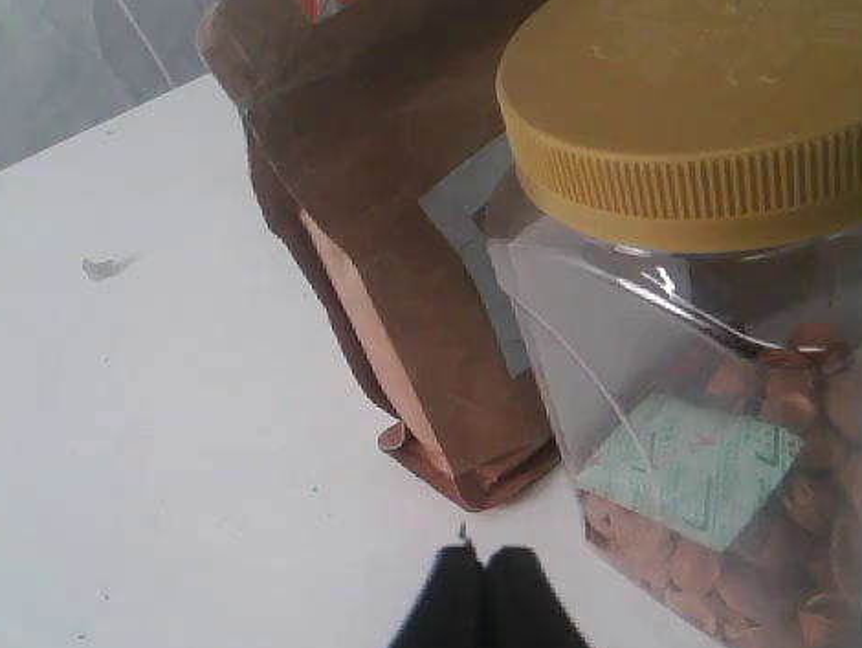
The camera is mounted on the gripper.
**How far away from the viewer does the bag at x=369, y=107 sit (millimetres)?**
233

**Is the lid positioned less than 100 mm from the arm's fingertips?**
Yes

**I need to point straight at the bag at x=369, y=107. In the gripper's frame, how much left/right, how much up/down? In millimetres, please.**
left 29; up 53

